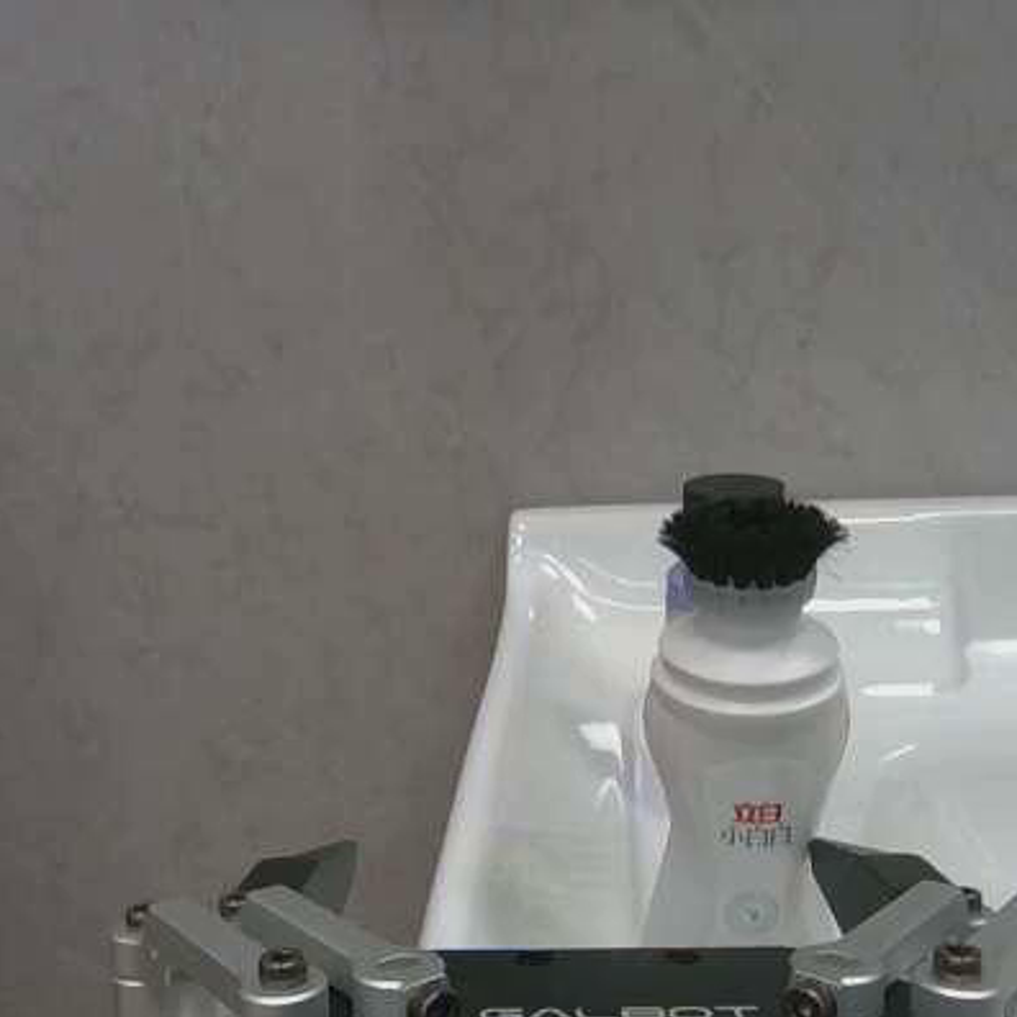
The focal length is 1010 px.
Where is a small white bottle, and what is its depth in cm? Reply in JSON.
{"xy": [743, 704], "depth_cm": 21.2}
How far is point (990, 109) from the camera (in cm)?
43.8
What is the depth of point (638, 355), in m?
0.49
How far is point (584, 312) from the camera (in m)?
0.48
